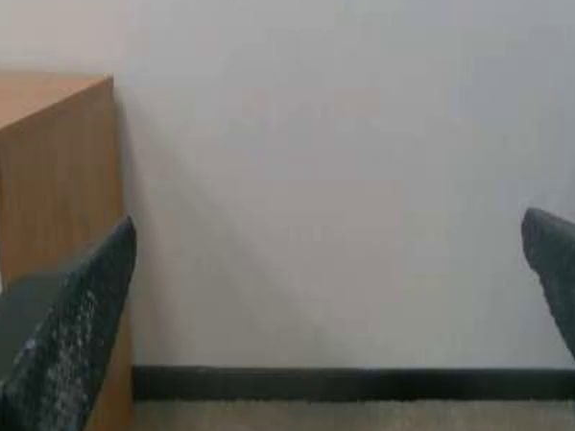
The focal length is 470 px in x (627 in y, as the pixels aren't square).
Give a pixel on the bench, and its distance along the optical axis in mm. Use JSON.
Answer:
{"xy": [58, 161], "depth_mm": 535}

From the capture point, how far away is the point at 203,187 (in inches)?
30.70

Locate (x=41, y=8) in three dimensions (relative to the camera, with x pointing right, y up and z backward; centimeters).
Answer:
(-36.6, 23.2, -68.9)

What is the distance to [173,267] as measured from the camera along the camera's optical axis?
81.8 centimetres

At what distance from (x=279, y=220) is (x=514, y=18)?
44.9 cm

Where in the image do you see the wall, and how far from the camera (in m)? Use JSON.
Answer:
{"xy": [365, 113], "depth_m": 0.762}

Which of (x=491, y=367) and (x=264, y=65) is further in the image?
(x=491, y=367)

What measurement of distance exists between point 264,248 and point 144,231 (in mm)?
206

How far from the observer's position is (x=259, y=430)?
33.60 inches

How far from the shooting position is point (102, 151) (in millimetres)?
676

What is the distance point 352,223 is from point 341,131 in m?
0.125

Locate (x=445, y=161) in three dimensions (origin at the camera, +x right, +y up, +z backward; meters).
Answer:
(0.270, 0.069, -0.793)

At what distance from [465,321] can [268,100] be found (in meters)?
0.490

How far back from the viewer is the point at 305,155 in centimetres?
77.5

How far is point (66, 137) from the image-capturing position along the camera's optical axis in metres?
0.556

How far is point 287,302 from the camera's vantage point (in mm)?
852

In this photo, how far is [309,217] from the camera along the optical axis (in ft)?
2.648

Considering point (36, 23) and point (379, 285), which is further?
point (379, 285)

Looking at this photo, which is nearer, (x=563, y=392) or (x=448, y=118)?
(x=448, y=118)
